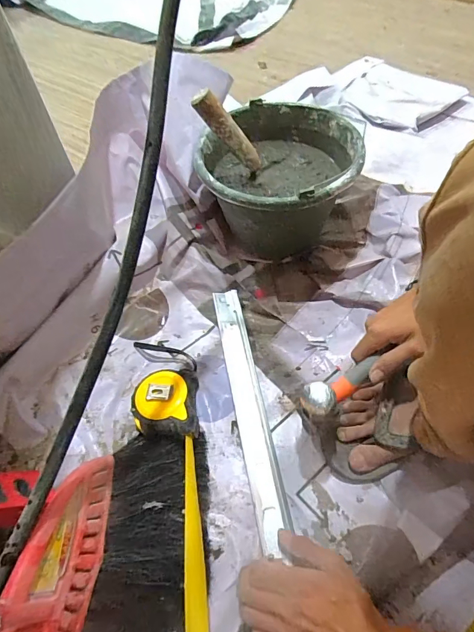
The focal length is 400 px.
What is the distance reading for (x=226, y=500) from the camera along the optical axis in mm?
483

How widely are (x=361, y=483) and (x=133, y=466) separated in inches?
11.01

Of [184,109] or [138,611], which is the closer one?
[138,611]

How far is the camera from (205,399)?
0.554m

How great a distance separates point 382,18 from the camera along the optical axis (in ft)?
3.703

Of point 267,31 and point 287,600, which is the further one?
point 267,31

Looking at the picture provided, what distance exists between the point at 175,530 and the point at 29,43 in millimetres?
1337

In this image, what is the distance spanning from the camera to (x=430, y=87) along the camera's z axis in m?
0.940

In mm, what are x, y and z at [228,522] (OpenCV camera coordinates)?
(-10, 244, 471)

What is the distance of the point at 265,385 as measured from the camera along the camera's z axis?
0.559m

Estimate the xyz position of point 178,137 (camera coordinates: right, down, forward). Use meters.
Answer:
(-0.094, -0.284, 0.635)

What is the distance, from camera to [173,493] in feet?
1.613

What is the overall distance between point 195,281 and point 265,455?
29.1cm

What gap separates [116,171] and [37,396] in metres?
0.400

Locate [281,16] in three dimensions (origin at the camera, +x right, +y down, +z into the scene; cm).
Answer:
(13.9, -93.7, 124.6)

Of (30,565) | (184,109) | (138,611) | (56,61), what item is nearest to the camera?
(30,565)

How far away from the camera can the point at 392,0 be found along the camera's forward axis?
121.5 cm

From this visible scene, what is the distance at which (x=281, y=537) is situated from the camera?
424mm

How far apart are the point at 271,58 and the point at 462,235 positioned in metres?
1.117

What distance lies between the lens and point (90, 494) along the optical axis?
1.421 ft

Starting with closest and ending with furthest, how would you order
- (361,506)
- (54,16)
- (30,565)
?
(30,565)
(361,506)
(54,16)

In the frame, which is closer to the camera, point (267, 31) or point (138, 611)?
point (138, 611)

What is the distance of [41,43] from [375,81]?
3.107 ft
